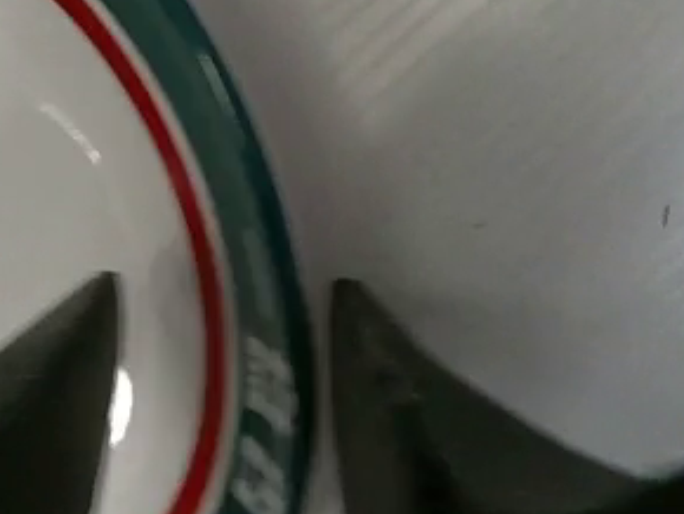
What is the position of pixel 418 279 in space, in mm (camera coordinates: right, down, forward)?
(12, 3, 146)

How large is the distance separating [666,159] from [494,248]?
2.7 cm

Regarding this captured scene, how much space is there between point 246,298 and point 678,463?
6.9 cm

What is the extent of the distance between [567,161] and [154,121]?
62mm

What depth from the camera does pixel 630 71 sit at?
128 mm

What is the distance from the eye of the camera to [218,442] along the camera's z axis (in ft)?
0.504

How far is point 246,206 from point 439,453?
0.066m

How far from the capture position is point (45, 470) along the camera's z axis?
0.095 metres

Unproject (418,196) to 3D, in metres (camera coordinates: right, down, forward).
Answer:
(0.011, -0.009, 0.142)

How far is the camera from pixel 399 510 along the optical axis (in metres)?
0.074

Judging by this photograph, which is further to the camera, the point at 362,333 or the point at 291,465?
the point at 291,465

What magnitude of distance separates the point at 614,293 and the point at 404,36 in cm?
4.8

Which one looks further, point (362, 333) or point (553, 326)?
point (553, 326)

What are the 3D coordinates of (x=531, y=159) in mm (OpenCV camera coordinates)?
(27, -14, 136)

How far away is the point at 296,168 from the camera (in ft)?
0.481

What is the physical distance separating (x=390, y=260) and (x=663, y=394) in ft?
0.146

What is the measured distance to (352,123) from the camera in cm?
14.2

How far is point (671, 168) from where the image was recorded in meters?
0.130

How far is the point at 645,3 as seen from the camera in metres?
0.125

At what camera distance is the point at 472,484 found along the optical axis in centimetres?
7.3
